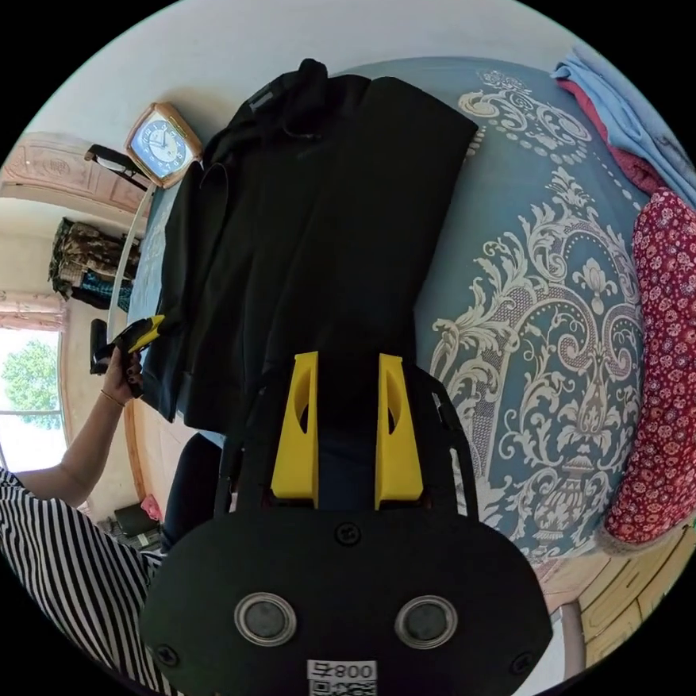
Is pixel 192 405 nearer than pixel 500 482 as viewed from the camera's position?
No

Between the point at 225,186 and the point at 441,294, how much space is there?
0.447m

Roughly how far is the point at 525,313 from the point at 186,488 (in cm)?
55.4

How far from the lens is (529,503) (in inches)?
4.96

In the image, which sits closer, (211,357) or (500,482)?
(500,482)

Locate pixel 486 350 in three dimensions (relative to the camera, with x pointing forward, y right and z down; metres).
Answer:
(0.166, 0.116, 0.000)

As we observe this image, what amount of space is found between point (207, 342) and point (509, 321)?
0.374 m

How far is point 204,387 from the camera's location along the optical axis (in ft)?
0.937

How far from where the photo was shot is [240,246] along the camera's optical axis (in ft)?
0.987

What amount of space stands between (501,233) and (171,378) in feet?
1.778

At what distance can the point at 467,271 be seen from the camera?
0.177 metres

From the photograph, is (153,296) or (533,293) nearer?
(533,293)

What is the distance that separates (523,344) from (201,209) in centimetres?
58.1

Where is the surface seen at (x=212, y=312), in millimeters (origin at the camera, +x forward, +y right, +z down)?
(310, -211, -58)

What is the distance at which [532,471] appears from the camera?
0.132 meters

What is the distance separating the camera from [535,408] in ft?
0.462

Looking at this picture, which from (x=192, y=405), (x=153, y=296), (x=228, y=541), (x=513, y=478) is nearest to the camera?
(x=228, y=541)

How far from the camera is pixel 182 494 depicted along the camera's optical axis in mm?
292

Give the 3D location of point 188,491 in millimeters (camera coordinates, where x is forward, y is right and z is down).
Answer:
(295, -297, 258)

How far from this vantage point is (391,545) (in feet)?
0.127

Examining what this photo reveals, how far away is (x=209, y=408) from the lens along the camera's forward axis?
0.918 ft

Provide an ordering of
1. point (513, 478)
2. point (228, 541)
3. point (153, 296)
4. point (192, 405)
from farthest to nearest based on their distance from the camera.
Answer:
point (153, 296), point (192, 405), point (513, 478), point (228, 541)

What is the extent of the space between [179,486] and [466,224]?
587mm
